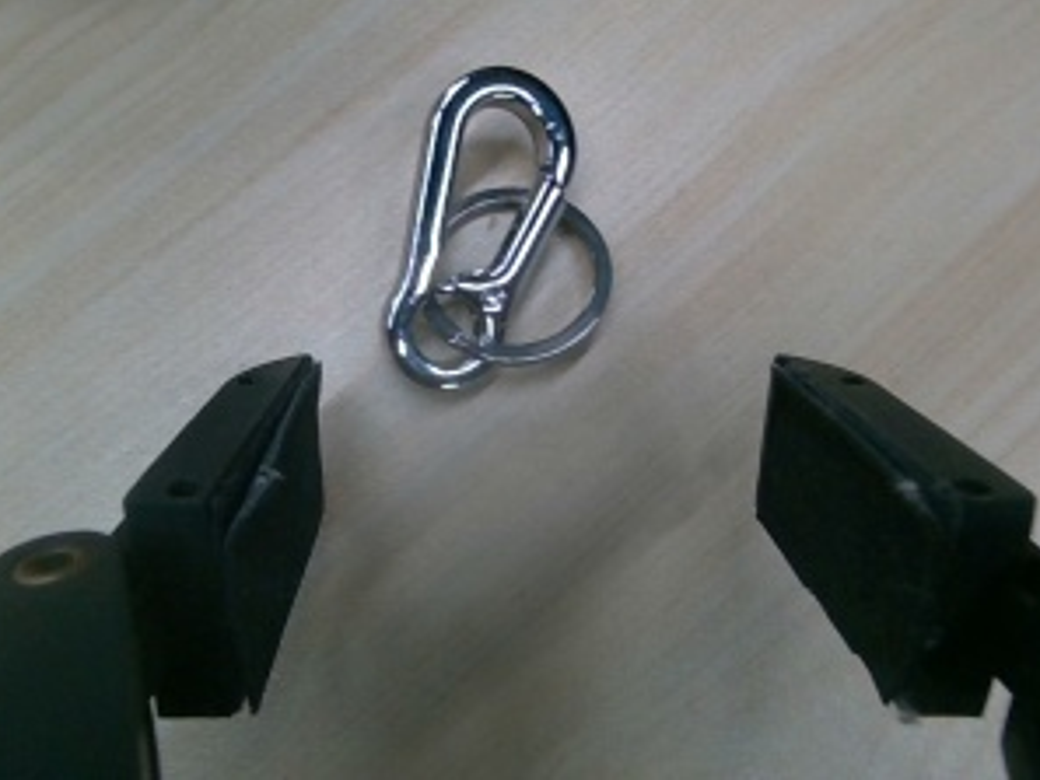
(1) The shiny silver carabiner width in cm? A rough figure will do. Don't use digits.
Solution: Three centimetres
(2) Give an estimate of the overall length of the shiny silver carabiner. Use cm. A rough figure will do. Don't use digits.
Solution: Five centimetres
